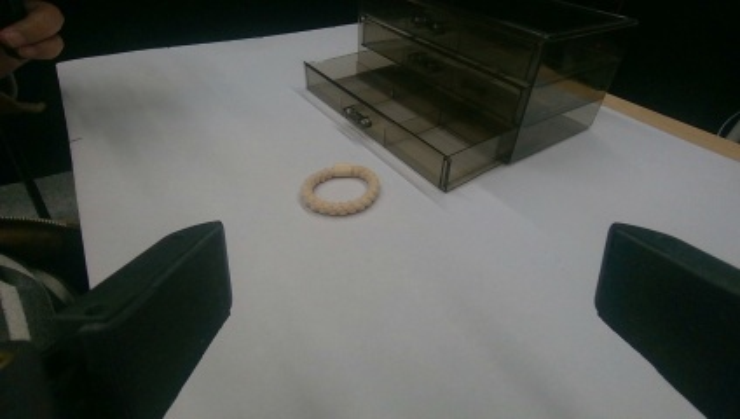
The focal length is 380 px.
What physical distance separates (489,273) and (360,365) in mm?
99

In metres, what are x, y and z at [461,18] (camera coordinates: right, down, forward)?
(0.076, -0.157, 0.311)

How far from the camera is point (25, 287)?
0.201 m

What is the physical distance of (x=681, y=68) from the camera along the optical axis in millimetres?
1335

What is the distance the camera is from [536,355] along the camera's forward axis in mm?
191

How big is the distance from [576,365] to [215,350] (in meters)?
0.179

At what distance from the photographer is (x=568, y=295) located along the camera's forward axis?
22.2 centimetres

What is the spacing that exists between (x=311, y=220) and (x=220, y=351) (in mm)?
103

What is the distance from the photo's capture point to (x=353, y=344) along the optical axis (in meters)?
0.190

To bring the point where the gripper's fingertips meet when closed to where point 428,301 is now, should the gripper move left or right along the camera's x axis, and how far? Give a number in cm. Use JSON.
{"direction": "right", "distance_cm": 2.4}

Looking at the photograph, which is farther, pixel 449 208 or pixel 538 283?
pixel 449 208

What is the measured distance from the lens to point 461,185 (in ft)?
0.986

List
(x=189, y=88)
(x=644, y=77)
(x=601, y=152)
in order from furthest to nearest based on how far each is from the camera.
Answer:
(x=644, y=77)
(x=189, y=88)
(x=601, y=152)

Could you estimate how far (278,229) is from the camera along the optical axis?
0.823ft

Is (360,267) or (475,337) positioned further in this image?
(360,267)

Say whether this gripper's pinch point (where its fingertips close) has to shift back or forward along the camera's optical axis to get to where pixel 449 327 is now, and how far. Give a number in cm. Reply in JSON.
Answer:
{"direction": "forward", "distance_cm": 8.8}

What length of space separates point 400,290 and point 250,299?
0.084m

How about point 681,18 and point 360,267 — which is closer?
point 360,267

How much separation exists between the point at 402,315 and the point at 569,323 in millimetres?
92

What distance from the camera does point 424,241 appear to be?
0.250 metres

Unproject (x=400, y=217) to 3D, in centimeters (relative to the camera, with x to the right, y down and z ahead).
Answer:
(2.2, 0.6, 26.7)

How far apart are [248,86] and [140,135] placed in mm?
135

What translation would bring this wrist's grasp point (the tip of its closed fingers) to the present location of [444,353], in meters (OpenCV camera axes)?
(0.028, 0.066, 0.077)

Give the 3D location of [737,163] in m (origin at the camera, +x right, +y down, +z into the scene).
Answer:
(0.332, -0.041, 0.341)

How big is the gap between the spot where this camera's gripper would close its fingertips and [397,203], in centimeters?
16.8

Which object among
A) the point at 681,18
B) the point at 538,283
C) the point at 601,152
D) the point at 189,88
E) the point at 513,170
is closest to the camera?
the point at 538,283

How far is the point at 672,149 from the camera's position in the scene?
0.357m
